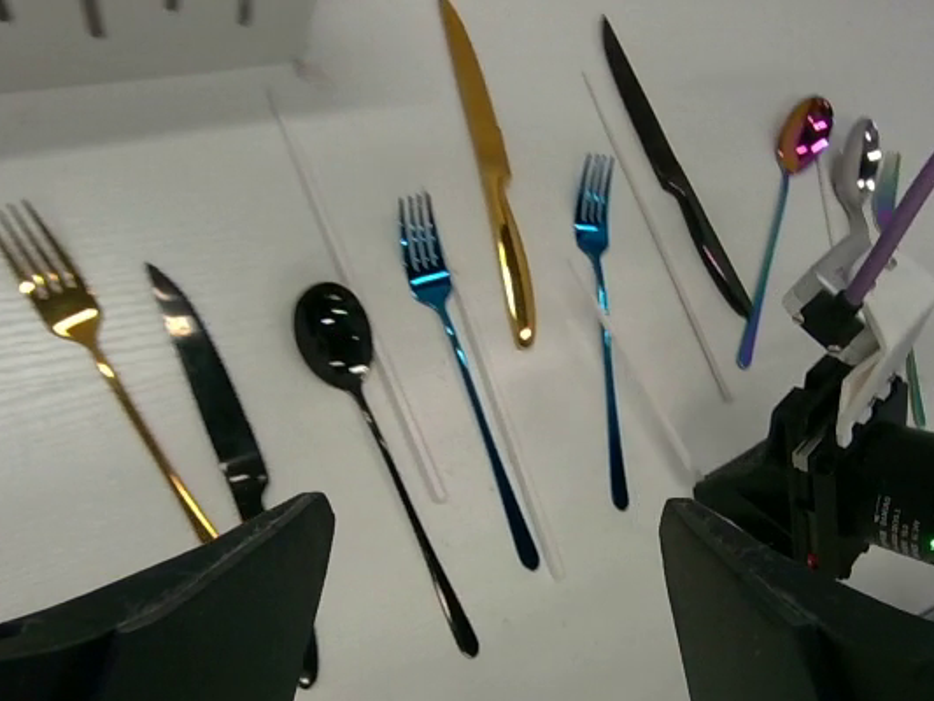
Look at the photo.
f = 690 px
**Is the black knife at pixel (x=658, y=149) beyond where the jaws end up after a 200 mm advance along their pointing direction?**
yep

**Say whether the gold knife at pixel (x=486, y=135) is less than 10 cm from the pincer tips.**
nope

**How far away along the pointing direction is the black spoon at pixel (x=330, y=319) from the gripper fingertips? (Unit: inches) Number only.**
6.7

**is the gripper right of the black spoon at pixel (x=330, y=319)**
yep

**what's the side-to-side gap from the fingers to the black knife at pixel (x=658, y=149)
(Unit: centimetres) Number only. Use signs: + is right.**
+9.3

